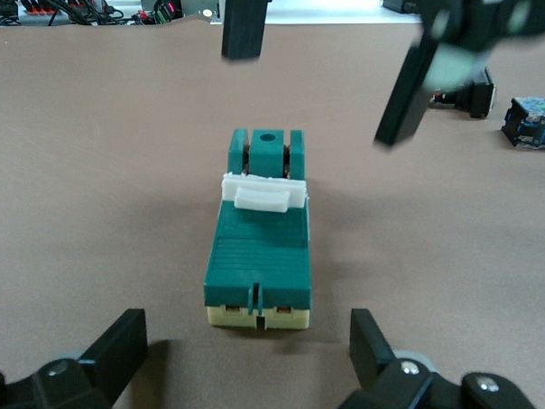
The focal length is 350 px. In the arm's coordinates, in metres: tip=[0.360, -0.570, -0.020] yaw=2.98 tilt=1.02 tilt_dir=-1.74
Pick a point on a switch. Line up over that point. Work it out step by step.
Switch: at (259, 256)
Where the gripper would land: (248, 330)
Gap right in the picture ≈ 0.006 m
Gap up in the picture ≈ 0.009 m
Picture right, in the arm's axes = (cos(yaw), sin(yaw)) = (cos(2.98), sin(2.98)) = (-0.987, 0.161)
Picture up, in the arm's axes = (-sin(yaw), cos(yaw)) = (-0.161, -0.987)
Move = gap right × picture right + gap up × picture up = 0.006 × (-0.987, 0.161) + 0.009 × (-0.161, -0.987) = (-0.007, -0.008) m
Goal = tip + move = (0.360, -0.570) + (-0.007, -0.008) = (0.353, -0.578) m
Distance to move = √((-0.007)² + (-0.008)²) = 0.011 m
Lined up already (within 0.02 m)? 0.011 < 0.02, so yes
